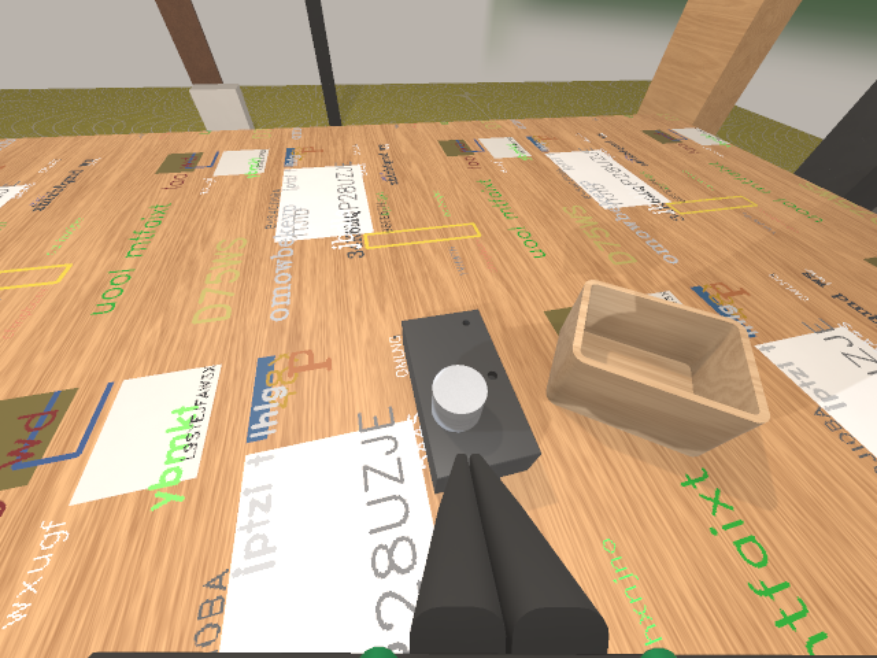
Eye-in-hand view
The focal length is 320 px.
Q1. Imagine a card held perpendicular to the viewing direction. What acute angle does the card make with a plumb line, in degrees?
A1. 50

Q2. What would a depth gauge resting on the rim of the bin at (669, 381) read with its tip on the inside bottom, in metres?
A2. 0.044

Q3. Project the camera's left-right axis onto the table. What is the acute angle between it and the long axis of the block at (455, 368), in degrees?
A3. 76

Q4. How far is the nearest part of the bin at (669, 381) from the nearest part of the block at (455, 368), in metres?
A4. 0.032

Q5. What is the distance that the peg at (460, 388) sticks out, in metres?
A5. 0.022

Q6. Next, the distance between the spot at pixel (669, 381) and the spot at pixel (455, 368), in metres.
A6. 0.160

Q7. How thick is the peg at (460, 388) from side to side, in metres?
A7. 0.027

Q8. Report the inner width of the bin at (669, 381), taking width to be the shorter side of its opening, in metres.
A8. 0.065

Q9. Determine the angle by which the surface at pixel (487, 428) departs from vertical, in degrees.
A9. 90

